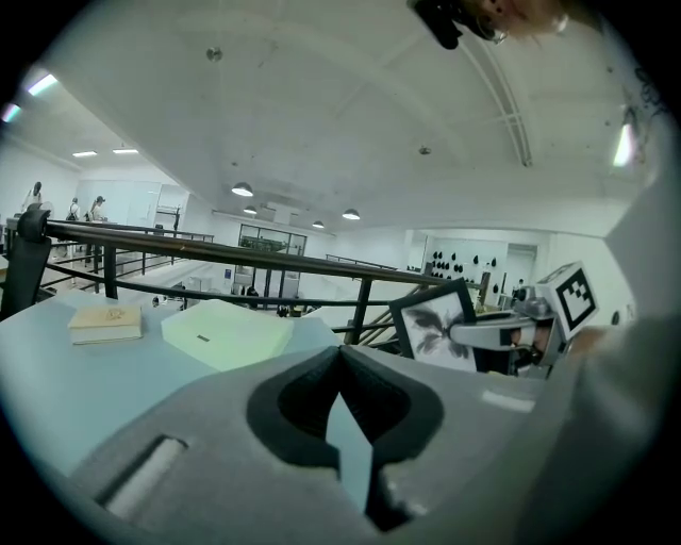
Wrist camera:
Does the black railing at (212, 250) lie beyond 0.3m of the camera? True or false?
true

Please tell me the depth of the surface at (195, 271) as seen from the camera.
Estimated at 4.11m.

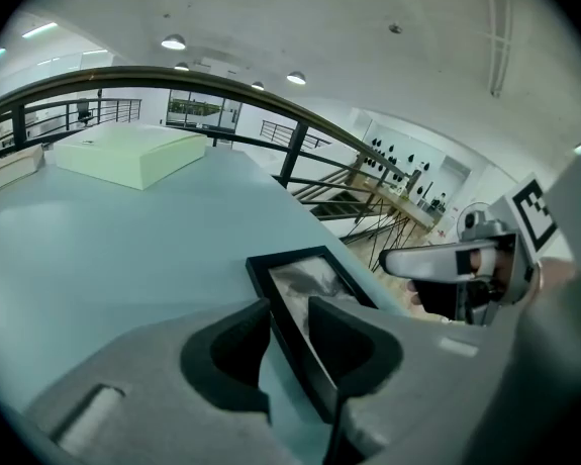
Does the dark railing at (271, 102) lie beyond 1.1m of the camera? True or false?
false

Please tell me the depth of the surface at (387, 195) as seen from the camera.
Estimated at 1.09m.

